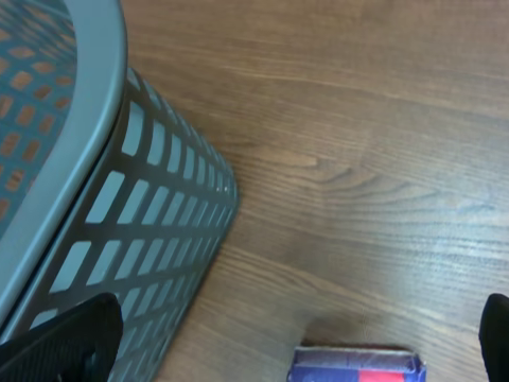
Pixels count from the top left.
Determine whether the grey plastic basket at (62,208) is positioned to the right of the gripper in the frame. (yes/no) No.
up or down, gripper frame, gripper line to the grey plastic basket, how far
In metres, please. up by 0.014
What is the forward (approach-axis) distance from the jaw tips to the grey plastic basket (metres)? Number only. 0.035
